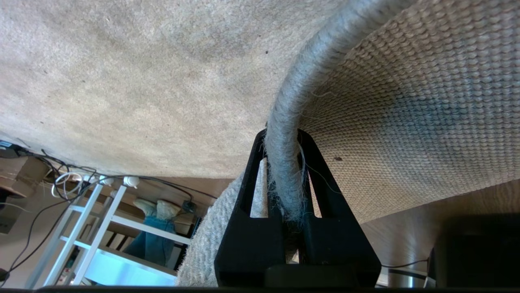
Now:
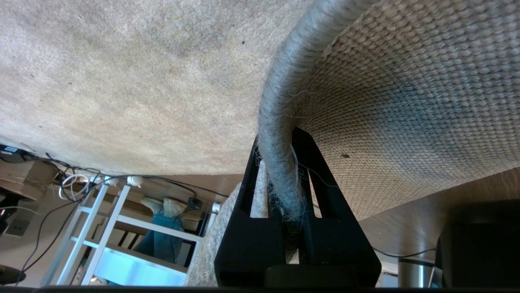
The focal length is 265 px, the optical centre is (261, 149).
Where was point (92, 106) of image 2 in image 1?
[101, 105]
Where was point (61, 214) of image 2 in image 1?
[53, 212]
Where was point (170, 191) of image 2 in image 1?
[164, 193]
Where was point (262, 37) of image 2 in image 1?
[286, 48]
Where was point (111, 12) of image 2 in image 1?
[141, 16]
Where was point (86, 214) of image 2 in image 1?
[78, 213]
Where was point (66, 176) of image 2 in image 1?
[60, 173]
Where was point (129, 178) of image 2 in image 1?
[125, 178]
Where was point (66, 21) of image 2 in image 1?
[93, 22]
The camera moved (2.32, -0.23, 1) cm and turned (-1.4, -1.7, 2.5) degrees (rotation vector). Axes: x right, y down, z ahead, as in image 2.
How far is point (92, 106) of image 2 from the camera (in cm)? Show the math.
Same point in image 1: (101, 105)
Lens distortion: small
With the camera's turn undone = (101, 105) rotated by (1.4, 1.7, -2.5) degrees = (109, 106)
Shift in x = 109 - 92 = 17 px
Pixels from centre = 109 - 261 = -152 px
Depth = (focal length × move right - pixels from centre × move ahead) / shift = (265 × 2.32 - (-152) × 1) / 17 = (614.8 - (-152)) / 17 = 766.8 / 17 = 45.1 cm
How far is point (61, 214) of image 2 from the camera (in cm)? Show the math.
Same point in image 1: (53, 212)
Lens distortion: small
With the camera's turn undone = (53, 212) rotated by (1.4, 1.7, -2.5) degrees = (69, 212)
Shift in x = 69 - 61 = 8 px, too small to triangulate
Depth ≈ 163.2 cm
